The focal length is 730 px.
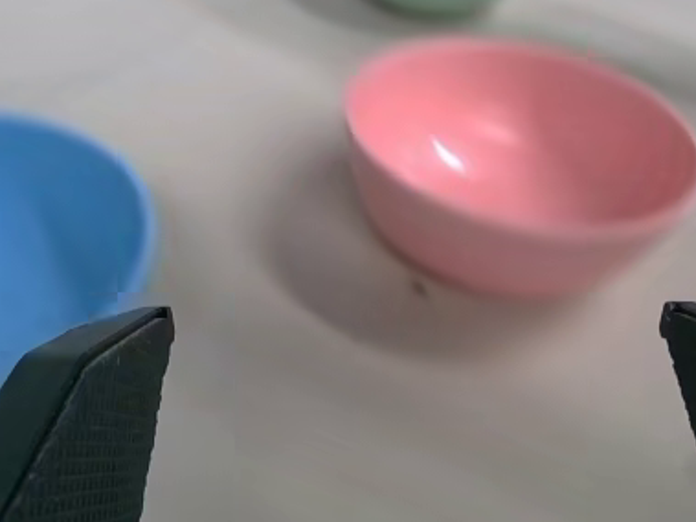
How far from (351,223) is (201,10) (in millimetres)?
226

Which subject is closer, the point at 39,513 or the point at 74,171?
the point at 39,513

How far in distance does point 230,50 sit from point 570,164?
20.8 centimetres

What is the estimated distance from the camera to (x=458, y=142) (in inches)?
12.61

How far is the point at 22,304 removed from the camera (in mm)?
239

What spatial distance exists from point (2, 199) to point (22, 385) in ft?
0.677

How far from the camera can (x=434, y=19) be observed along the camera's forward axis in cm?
46.2

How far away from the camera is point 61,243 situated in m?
0.245

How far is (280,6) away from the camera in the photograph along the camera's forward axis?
0.464m

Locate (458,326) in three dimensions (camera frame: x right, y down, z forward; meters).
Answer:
(0.040, 0.024, 0.262)

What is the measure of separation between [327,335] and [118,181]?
0.284ft

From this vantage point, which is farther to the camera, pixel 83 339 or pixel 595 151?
pixel 595 151

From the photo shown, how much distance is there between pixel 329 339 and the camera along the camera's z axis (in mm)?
252

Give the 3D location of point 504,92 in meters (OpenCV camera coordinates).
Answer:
(0.069, -0.075, 0.323)

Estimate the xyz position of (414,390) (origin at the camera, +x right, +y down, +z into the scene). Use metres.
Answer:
(0.022, 0.043, 0.239)

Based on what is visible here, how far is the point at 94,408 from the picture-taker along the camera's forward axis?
7.4cm

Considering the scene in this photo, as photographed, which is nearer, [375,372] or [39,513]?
[39,513]

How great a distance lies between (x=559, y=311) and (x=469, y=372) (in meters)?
0.050

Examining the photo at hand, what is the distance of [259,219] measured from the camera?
29.5 cm

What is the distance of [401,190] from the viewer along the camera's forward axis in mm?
238

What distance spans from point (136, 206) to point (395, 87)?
0.418 feet
